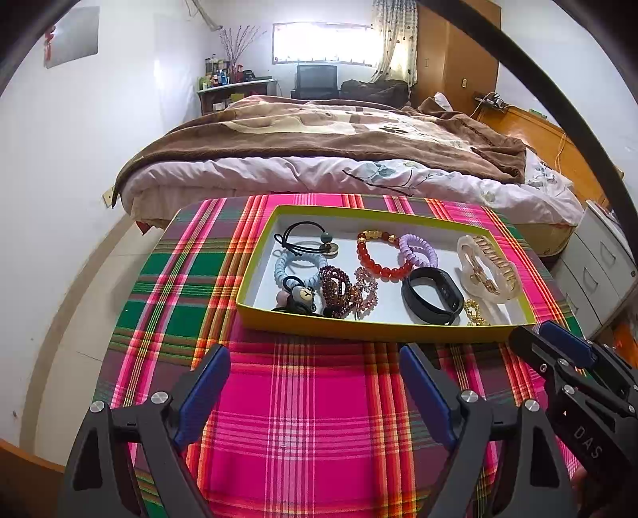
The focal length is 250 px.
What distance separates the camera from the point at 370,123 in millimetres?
1036

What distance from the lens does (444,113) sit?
136.1cm

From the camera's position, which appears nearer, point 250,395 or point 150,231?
point 250,395

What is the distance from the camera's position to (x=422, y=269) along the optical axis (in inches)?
9.17

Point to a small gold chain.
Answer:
[475, 311]

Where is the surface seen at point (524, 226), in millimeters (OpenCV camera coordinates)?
(751, -191, 634)

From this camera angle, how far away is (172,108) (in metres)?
1.37

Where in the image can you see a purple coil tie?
(419, 249)

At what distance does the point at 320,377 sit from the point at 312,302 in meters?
0.06

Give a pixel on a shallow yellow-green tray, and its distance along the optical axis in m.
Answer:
(359, 330), 0.180 m

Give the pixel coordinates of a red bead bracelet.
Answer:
(381,259)

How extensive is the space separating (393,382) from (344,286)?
9.5 centimetres

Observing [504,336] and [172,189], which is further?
[172,189]

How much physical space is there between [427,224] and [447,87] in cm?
208.3

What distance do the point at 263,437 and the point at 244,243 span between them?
21.2 centimetres

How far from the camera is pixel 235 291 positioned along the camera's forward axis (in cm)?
23.1

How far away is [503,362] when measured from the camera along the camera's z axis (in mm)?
174

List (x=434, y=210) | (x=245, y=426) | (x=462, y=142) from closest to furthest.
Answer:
(x=245, y=426) → (x=434, y=210) → (x=462, y=142)

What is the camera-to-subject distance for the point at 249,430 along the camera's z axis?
0.473 feet

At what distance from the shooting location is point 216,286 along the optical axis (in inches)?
9.22

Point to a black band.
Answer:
(433, 295)

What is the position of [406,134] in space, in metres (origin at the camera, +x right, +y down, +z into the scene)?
(0.418, -0.669, 0.934)

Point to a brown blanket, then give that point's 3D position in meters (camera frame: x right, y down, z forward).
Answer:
[339,136], at (0.082, -0.504, 0.759)
